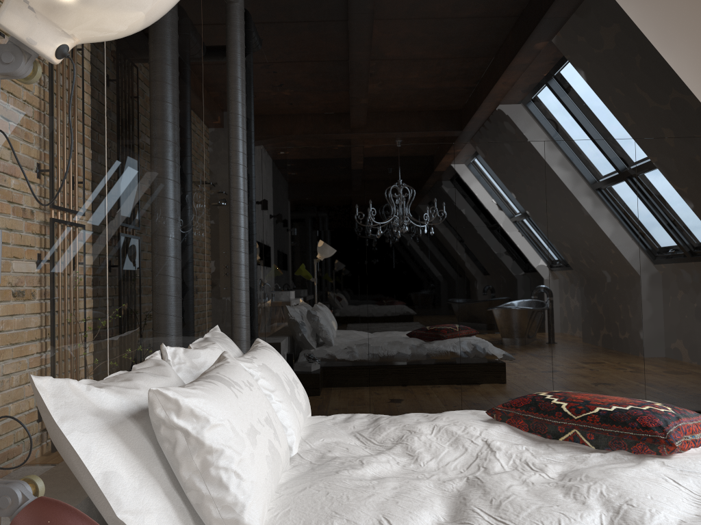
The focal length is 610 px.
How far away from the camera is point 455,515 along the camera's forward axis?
61.7 inches

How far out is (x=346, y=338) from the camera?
14.4 ft

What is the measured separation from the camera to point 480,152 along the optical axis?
4437mm

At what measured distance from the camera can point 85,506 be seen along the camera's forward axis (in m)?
1.44

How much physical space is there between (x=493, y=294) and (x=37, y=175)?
3.37 metres

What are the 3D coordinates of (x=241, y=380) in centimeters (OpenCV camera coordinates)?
(-31, 34, 175)

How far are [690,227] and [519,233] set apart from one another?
48.9 inches

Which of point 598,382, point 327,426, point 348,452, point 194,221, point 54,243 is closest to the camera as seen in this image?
point 54,243

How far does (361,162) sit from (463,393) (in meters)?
1.83

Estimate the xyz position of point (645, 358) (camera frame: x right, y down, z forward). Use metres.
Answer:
(2.13, 0.69, 4.38)

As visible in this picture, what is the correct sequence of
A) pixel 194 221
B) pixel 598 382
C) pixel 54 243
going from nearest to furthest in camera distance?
pixel 54 243, pixel 194 221, pixel 598 382

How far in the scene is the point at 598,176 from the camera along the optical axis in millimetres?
4428

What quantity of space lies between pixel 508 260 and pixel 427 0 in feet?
6.58

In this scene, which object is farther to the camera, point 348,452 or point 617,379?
point 617,379

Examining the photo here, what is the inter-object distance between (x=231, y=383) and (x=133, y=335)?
2.84 feet

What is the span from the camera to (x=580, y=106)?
175 inches

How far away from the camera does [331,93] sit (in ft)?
14.6

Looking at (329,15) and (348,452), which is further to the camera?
(329,15)

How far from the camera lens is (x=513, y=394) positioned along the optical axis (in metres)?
4.37

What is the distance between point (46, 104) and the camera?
5.63 ft

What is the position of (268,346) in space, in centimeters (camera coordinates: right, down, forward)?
(-36, 37, 265)

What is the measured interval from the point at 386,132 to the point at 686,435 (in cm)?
298

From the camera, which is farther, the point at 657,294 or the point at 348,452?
the point at 657,294
